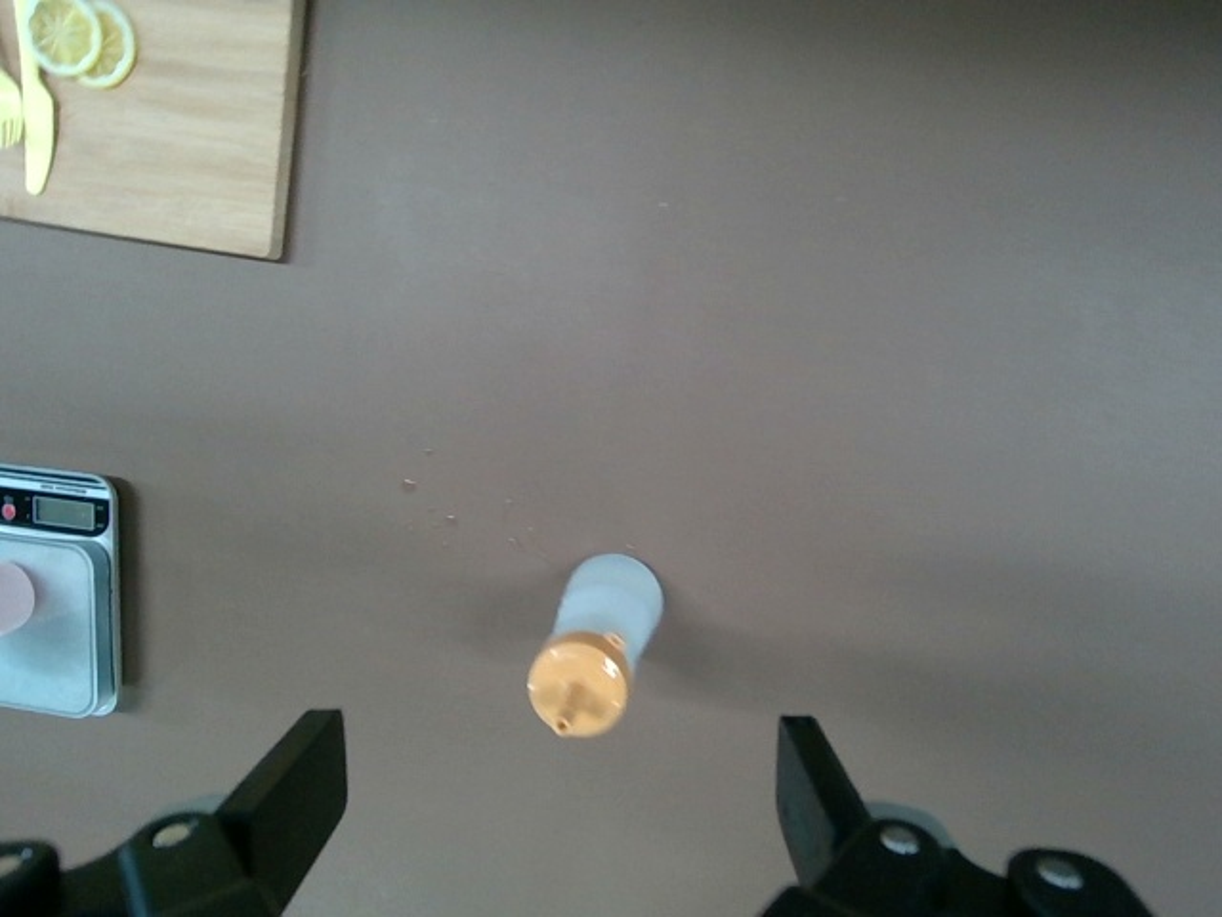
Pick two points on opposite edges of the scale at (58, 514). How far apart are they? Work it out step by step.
Physical size ~ 19.7 cm
Opposite edges: (60, 470), (60, 715)
Apparent size = 715 - 470 = 245 px
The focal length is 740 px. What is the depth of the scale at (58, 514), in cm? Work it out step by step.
Depth = focal length * physical size / apparent size = 740 * 19.7 / 245 = 59.5 cm
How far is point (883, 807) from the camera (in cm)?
53.7
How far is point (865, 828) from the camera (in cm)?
10.7
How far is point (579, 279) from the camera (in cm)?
51.9
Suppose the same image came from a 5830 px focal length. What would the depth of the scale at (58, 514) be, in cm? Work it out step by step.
Depth = focal length * physical size / apparent size = 5830 * 19.7 / 245 = 468.8 cm
